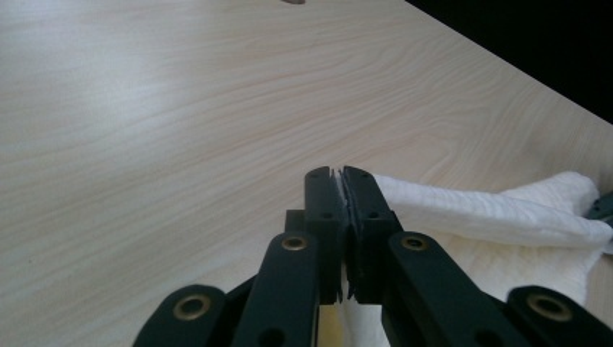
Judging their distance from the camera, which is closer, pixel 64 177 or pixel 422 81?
pixel 64 177

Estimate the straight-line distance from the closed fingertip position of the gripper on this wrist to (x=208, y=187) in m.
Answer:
0.09

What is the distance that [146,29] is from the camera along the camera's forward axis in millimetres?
264

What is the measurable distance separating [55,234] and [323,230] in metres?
0.13

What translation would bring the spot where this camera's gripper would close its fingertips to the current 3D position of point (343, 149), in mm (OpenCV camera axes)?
(17, -25, 118)

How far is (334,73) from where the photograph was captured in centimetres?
30.4

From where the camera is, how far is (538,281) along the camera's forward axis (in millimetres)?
198

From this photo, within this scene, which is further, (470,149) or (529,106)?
(529,106)

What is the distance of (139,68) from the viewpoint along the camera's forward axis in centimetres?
22.7

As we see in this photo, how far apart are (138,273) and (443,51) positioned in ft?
1.48

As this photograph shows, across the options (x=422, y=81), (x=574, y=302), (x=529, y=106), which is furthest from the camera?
(x=529, y=106)

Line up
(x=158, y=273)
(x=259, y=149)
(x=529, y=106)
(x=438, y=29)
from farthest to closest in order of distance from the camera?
(x=438, y=29) → (x=529, y=106) → (x=259, y=149) → (x=158, y=273)

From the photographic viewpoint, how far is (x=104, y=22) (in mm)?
253

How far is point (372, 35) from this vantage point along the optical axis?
396 mm

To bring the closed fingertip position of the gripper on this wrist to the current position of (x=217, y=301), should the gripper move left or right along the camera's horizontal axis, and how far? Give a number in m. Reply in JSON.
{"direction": "left", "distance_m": 0.026}

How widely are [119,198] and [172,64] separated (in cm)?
12.9

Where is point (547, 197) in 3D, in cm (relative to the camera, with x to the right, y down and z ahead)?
(18.9, 1.9, 24.5)

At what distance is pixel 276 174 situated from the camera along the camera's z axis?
19.8 cm

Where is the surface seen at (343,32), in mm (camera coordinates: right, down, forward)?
(44, -169, 375)

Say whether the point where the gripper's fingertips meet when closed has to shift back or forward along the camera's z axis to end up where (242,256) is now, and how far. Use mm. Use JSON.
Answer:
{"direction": "forward", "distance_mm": 42}

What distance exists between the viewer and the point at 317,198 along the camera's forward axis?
0.09m

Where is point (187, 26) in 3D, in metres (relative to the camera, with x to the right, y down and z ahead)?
(-0.109, -0.134, 0.284)

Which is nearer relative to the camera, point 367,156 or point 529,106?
point 367,156

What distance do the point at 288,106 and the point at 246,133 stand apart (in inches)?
1.98

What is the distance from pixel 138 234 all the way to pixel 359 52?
29.5 cm

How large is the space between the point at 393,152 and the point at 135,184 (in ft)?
0.59

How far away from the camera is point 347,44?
0.36 meters
